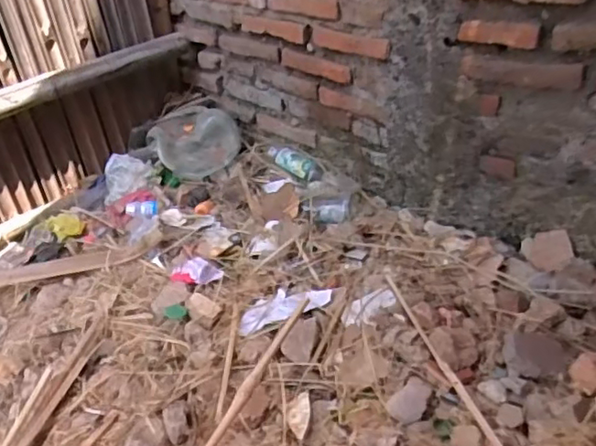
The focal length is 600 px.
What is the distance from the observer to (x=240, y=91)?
164.5 centimetres

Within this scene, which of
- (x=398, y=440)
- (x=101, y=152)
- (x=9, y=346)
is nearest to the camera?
(x=398, y=440)

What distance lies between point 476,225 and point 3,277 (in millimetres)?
1043

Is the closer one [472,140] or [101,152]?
[472,140]

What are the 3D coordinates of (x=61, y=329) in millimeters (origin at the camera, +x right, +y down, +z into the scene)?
(-467, 211, 1172)

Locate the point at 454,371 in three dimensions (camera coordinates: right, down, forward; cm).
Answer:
(25.1, 23.8, 96.9)

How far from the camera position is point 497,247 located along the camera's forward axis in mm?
1210

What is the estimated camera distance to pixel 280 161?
150.4 cm

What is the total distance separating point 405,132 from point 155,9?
796mm

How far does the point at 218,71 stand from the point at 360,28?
0.549 meters

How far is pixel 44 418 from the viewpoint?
987mm

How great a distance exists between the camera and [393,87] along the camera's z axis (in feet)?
4.139

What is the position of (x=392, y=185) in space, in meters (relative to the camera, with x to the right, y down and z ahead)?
(0.218, -0.088, 1.392)

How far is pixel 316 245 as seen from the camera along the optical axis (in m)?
1.289

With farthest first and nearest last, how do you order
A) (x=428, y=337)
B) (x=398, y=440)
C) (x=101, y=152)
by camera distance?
(x=101, y=152)
(x=428, y=337)
(x=398, y=440)

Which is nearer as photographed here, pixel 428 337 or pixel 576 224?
pixel 428 337

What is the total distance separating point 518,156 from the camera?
116.7cm

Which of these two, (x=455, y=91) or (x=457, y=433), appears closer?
(x=457, y=433)

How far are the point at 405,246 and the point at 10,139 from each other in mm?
953

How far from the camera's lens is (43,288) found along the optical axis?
127.6 cm

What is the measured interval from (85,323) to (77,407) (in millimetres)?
207

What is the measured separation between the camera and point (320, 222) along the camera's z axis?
1360mm

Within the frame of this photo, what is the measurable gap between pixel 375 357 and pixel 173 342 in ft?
1.226
